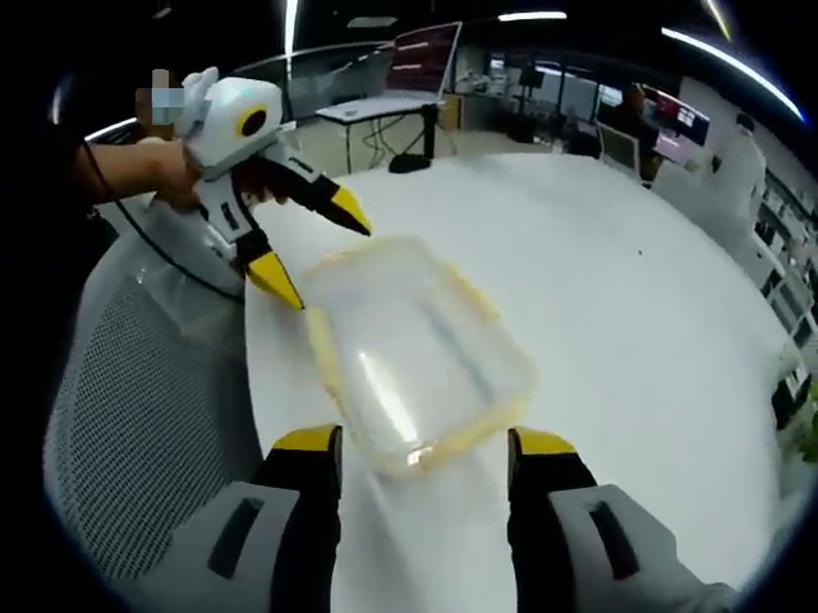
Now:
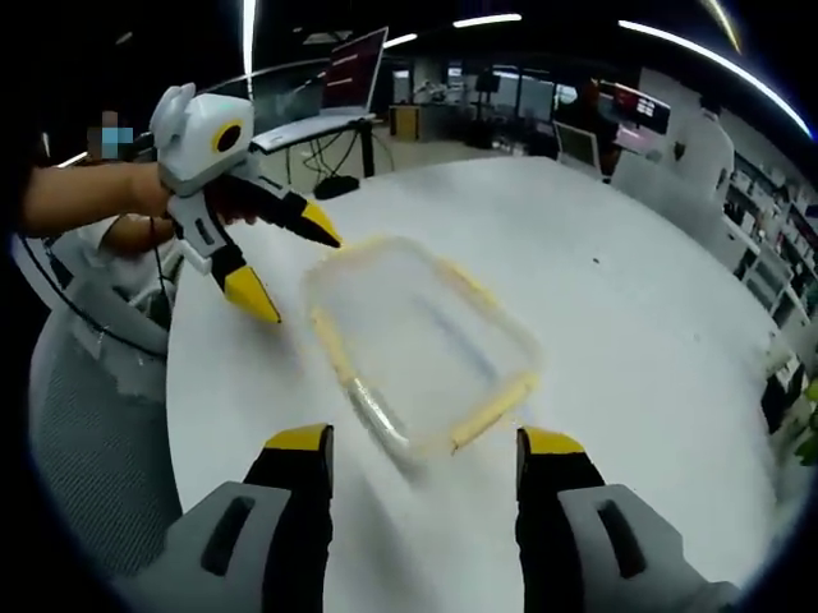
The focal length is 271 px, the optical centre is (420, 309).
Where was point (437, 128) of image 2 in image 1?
[479, 119]
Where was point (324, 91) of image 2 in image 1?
[388, 74]
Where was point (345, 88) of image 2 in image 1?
[413, 73]
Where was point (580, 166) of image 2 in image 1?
[622, 169]
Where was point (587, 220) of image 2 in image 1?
[632, 219]
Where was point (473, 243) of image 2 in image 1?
[543, 226]
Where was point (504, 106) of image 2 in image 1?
[546, 102]
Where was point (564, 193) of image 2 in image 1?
[612, 193]
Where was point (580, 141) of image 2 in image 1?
[623, 144]
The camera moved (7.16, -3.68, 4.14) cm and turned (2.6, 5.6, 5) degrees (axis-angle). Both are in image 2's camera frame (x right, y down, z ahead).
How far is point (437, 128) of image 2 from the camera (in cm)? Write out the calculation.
Match in image 1: (479, 119)
Lens distortion: too large to triangulate
Estimated depth: about 420.2 cm
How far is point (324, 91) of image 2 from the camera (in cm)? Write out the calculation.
Match in image 1: (388, 74)
Lens distortion: too large to triangulate
Estimated depth: about 61.1 cm
